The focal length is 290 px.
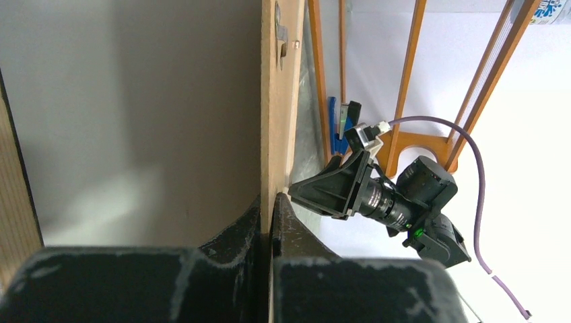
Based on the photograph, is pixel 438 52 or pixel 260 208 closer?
pixel 260 208

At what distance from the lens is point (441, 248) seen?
0.417 meters

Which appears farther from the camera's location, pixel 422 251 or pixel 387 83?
pixel 387 83

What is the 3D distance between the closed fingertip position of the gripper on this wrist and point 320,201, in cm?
26.9

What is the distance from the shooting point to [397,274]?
0.032m

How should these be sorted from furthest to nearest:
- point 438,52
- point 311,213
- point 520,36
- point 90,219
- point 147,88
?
point 438,52 → point 311,213 → point 520,36 → point 147,88 → point 90,219

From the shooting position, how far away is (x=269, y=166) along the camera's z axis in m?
0.112

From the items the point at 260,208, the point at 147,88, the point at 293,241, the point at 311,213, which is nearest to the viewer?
the point at 293,241

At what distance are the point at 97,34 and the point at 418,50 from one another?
0.803m

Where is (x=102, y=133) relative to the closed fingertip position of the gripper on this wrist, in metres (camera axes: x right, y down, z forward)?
(-0.092, -0.033, 0.005)

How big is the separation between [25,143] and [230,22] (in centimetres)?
18.2

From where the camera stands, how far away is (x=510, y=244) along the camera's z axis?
0.732 metres

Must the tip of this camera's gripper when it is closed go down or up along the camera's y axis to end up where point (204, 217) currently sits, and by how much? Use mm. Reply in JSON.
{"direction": "down", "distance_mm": 30}

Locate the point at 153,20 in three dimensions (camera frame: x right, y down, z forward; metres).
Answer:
(-0.079, -0.087, 0.174)

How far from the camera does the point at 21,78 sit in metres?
0.117

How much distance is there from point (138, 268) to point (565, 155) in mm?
938

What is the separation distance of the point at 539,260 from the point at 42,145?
3.203 ft

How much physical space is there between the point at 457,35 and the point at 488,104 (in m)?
0.193

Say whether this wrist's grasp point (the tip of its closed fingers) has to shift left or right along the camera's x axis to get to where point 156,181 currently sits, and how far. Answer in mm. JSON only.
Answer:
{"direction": "left", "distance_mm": 81}

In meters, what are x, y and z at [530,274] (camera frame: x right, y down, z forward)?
(0.618, 0.281, 0.724)

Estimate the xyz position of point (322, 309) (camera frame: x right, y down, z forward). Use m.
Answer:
(0.004, 0.015, 0.030)

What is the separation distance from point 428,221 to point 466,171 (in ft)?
1.356

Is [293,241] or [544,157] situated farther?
[544,157]

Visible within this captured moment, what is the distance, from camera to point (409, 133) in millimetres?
754

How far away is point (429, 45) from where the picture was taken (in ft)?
2.483

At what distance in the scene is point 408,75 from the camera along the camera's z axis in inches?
18.41

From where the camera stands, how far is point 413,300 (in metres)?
0.031
